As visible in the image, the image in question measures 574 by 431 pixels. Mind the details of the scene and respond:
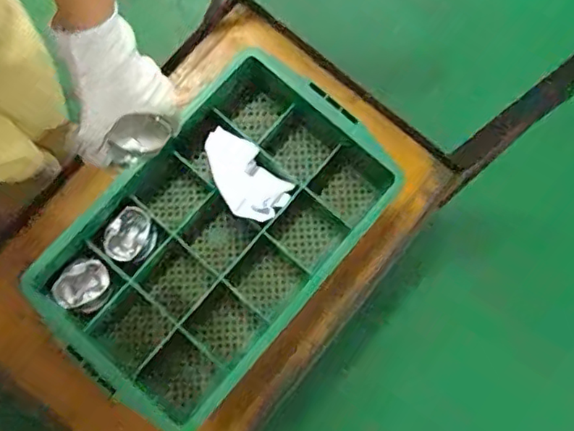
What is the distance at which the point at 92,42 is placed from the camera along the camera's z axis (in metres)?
0.44

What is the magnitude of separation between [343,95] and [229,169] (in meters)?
0.27

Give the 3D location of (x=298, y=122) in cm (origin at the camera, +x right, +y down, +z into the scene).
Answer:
(1.9, -15.7, 97.7)

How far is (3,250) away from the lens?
3.280 feet

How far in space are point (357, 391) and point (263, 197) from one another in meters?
0.42

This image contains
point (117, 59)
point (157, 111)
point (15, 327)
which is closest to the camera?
point (117, 59)

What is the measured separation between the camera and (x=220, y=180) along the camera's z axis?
858 millimetres

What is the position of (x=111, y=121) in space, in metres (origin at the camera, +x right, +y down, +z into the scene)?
(-0.154, -0.082, 0.489)

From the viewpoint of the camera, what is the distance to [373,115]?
3.324ft

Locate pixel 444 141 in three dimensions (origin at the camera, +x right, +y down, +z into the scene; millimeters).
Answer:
(262, -124, 989)

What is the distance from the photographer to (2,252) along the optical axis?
1.00 meters

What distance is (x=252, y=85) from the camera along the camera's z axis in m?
0.98

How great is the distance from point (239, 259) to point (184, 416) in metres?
0.25

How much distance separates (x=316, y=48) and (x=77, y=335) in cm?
63.8

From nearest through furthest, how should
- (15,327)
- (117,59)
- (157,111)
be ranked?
1. (117,59)
2. (157,111)
3. (15,327)

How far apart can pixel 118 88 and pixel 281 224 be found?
0.50 m

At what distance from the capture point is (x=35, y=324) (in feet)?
3.23

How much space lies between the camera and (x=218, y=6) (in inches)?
40.43

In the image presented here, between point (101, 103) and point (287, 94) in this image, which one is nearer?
point (101, 103)

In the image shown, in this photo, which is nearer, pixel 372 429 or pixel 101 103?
pixel 101 103

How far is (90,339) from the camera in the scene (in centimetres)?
81.2

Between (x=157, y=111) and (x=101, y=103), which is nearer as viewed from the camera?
(x=101, y=103)

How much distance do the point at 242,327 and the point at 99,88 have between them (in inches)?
20.66
